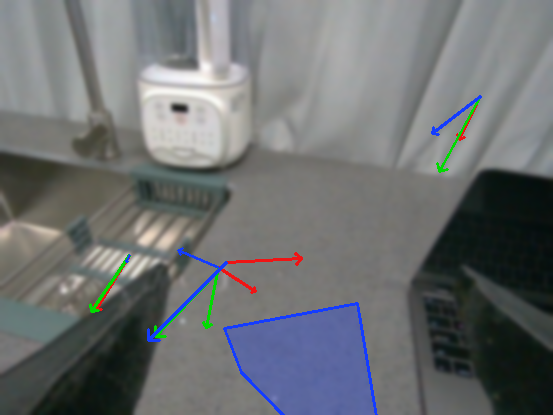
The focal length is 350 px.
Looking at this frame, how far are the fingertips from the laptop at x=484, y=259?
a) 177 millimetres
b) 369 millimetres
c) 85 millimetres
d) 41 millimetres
b
